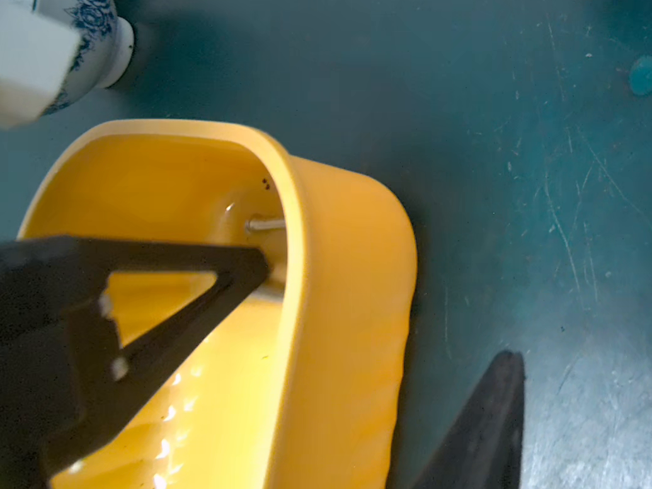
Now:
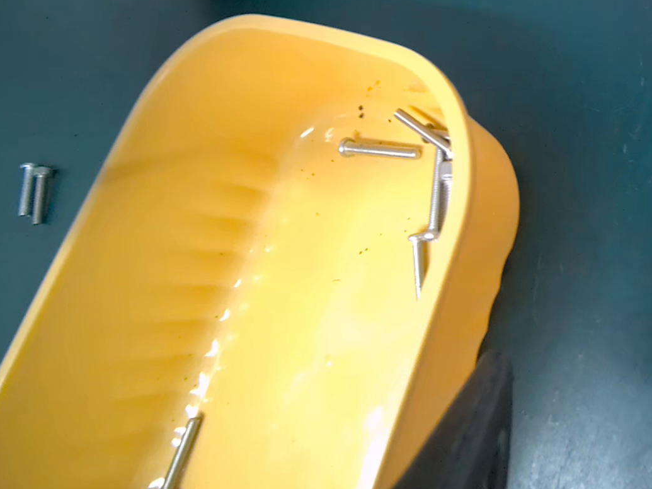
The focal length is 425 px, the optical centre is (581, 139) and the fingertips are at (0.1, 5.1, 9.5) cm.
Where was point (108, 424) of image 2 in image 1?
out of view
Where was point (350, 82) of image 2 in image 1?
[239, 161]
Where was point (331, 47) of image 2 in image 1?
[184, 139]
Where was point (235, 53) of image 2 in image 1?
[103, 162]
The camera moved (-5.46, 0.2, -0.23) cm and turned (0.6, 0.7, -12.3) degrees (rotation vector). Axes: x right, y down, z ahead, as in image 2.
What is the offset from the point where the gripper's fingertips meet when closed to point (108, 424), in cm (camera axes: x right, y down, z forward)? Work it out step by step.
Match in image 1: out of view, so can't triangulate
Depth by eye ≈ 18.4 cm
Right of the camera ≈ -20.6 cm
Down from the camera ≈ 11.5 cm
From the fingertips = (right, down, depth) − fingertips = (-20.6, 11.5, 18.4) − (0.1, 5.1, 9.5) = (-20.7, 6.4, 8.9) cm
Between the fingers? no
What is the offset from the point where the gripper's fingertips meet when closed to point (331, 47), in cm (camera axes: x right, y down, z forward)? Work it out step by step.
Match in image 1: (184, 139)
Lens distortion: small
Without the rotation = (184, 139) rotated by (-0.6, -0.7, 12.3) degrees = (183, 57)
Shift in x = 183 − 331 = -148 px
Pixels from centre = 183 − 581 = -398 px
Depth = (focal length × move right − pixels from centre × move ahead) / shift = (425 × (-5.46) − (-398) × (-0.23)) / (-148) = (-2320.5 − 91.54) / (-148) = -2412.04 / (-148) = 16.3 cm
Right of the camera ≈ -9.6 cm
Down from the camera ≈ -3.3 cm
From the fingertips = (right, down, depth) − fingertips = (-9.6, -3.3, 16.3) − (0.1, 5.1, 9.5) = (-9.7, -8.4, 6.8) cm
Between the fingers? no
